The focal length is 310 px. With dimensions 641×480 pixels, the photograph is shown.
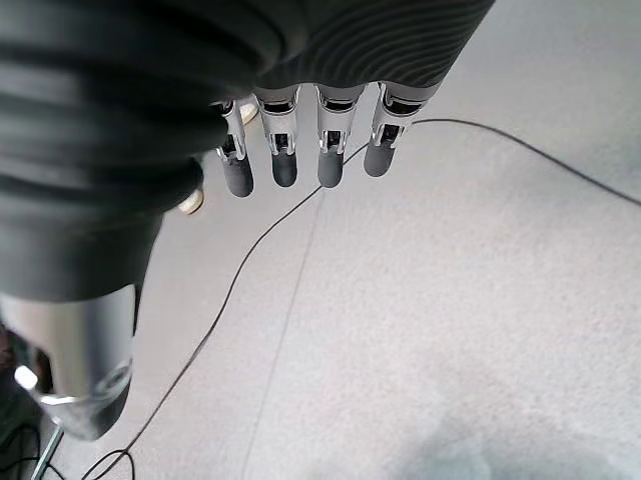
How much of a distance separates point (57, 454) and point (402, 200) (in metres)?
1.058

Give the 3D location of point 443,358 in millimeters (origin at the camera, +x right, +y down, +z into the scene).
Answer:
(203, 152, 468)

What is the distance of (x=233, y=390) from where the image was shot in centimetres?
61.9

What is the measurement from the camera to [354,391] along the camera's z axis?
507mm

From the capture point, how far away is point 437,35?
73mm

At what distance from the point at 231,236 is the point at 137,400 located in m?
0.442

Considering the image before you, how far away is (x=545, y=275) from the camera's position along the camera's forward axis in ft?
1.484

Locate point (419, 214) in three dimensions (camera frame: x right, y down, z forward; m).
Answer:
(0.209, -0.075, 0.582)

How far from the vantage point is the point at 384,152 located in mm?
171

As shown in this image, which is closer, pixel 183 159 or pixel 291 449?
pixel 183 159

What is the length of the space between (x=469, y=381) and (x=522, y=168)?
36.0 cm

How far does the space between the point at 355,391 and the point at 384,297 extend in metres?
0.161

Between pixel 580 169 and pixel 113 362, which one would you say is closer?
pixel 113 362

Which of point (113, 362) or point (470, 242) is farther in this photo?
point (470, 242)

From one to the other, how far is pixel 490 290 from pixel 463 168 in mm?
236

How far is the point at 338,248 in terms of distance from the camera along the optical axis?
638mm

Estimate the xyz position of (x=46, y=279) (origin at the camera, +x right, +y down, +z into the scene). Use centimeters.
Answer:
(-3.8, 0.4, 4.6)

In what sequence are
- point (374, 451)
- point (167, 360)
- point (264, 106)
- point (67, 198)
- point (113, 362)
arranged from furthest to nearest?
1. point (167, 360)
2. point (374, 451)
3. point (264, 106)
4. point (113, 362)
5. point (67, 198)

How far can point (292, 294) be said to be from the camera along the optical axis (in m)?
0.647

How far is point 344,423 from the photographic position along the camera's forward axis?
0.495 metres

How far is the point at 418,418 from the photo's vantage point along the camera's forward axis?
1.481ft

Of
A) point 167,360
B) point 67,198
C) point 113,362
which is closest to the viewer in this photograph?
point 67,198

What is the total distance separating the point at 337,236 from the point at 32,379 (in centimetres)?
61.2
